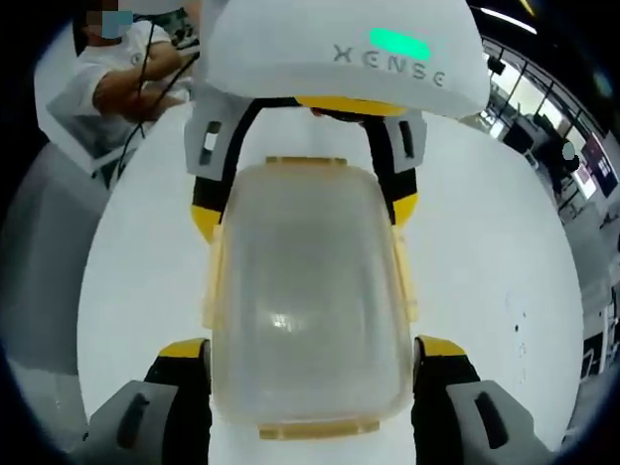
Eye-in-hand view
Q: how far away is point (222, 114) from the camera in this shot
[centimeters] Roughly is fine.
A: approximately 8 centimeters
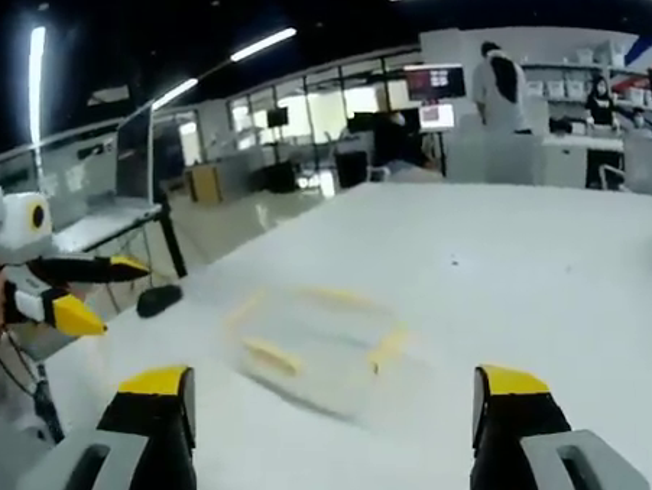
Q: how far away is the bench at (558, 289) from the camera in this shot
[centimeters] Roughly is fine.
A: approximately 36 centimeters
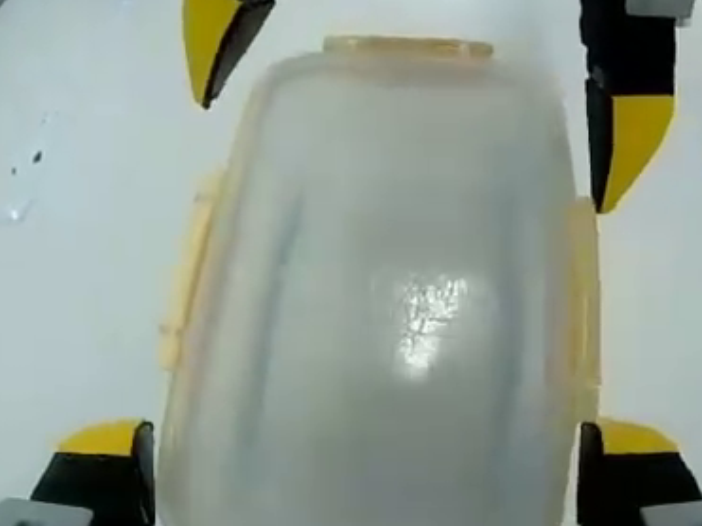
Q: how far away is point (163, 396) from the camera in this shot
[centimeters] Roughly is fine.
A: approximately 17 centimeters
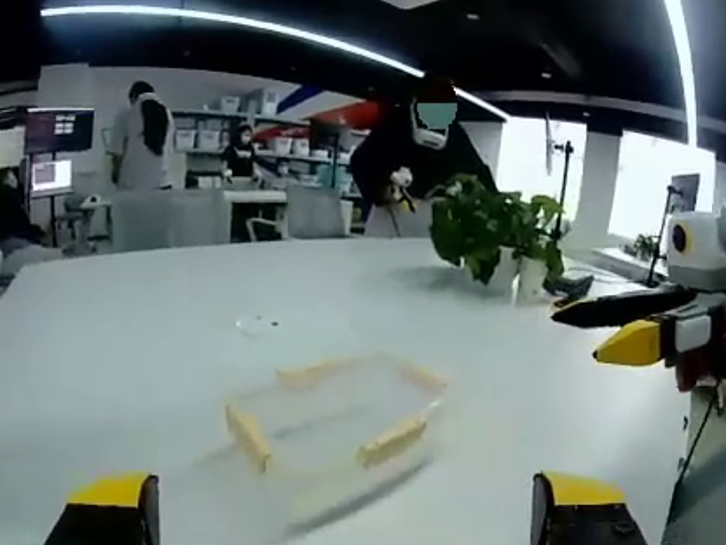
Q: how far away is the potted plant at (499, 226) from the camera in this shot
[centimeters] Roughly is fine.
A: approximately 81 centimeters
